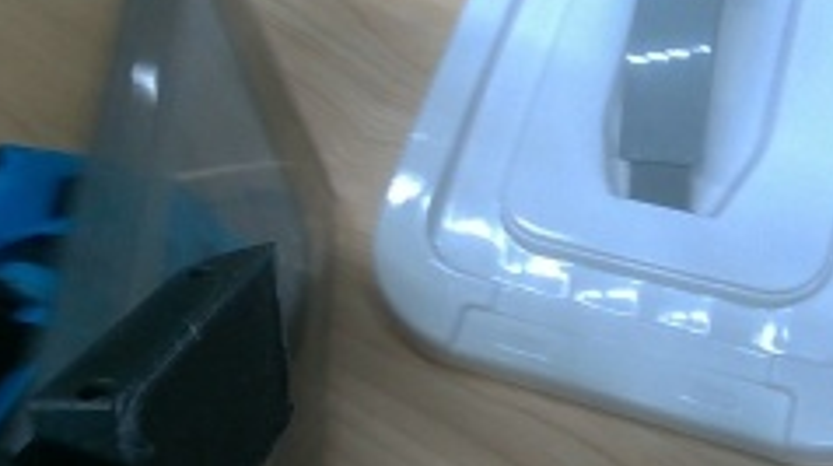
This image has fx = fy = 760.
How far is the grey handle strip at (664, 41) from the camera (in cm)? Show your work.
Actual size ~ 2.3 cm
Opposite edges: (631, 33), (712, 54)
Size in the image = sqrt((712 - 631)**2 + (54 - 33)**2) = 84 px
Distance from the camera = focal length * actual size / size in the image = 760 * 2.3 / 84 = 20.8 cm
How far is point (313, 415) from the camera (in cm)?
22.4
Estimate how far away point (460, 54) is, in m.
0.263
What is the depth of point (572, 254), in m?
0.225
